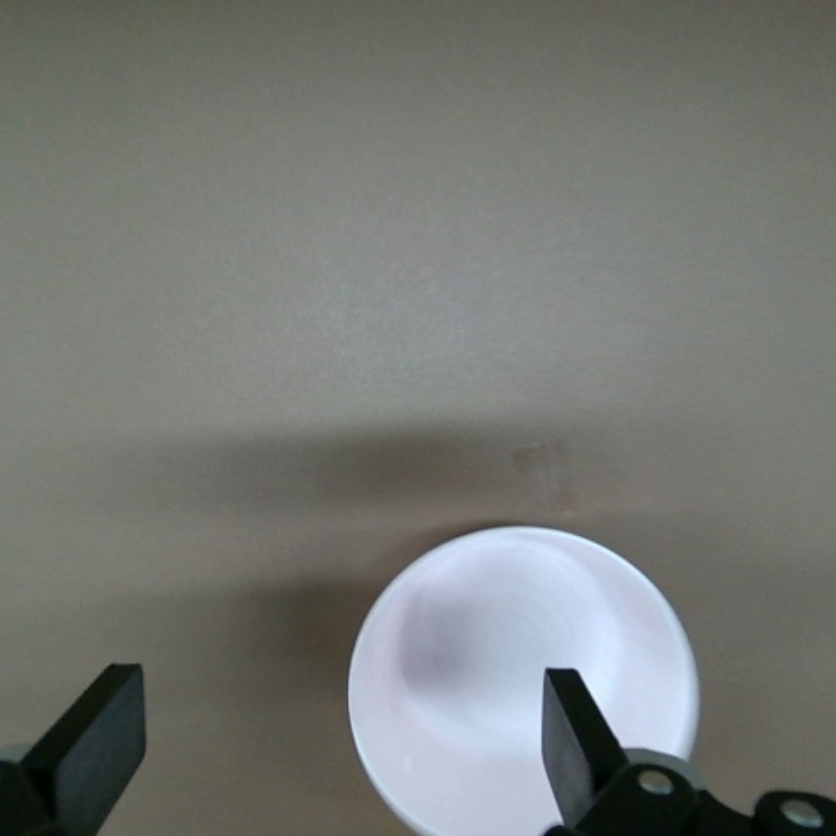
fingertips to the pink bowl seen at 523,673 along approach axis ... 10.4 cm
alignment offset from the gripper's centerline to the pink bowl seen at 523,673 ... 6.5 cm right; 4.7 cm down
